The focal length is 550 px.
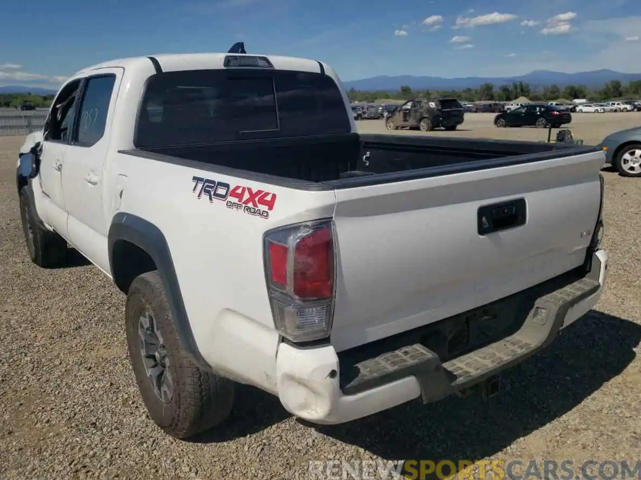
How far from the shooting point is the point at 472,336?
271 cm

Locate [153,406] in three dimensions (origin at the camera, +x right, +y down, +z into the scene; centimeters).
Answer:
(-94, 94, 310)

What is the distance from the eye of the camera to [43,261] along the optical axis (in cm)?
602

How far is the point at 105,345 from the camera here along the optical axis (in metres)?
4.24

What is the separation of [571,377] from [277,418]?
1967 mm

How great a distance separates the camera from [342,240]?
2.09 meters

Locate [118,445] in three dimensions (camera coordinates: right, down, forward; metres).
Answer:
(-1.11, 1.13, 3.01)

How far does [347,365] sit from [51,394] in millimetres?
2306

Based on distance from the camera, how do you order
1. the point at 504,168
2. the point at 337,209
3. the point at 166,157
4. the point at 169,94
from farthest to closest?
the point at 169,94 > the point at 166,157 > the point at 504,168 > the point at 337,209

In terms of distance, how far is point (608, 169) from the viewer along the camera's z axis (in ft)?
41.0

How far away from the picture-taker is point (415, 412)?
10.7 ft

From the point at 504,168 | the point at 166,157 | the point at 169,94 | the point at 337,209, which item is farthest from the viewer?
the point at 169,94

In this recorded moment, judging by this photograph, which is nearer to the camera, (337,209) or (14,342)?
(337,209)

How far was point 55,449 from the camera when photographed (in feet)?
9.80

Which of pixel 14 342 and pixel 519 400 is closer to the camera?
pixel 519 400

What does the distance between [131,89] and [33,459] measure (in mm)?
2230

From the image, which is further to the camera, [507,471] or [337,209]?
[507,471]

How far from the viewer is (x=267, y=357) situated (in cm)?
222

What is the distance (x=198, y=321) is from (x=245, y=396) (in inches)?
40.9

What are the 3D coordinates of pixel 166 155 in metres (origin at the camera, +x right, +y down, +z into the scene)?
(-0.91, -0.50, 3.26)

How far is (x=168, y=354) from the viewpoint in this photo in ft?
9.23

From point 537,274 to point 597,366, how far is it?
53.4 inches

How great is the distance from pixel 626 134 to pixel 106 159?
10.9 m
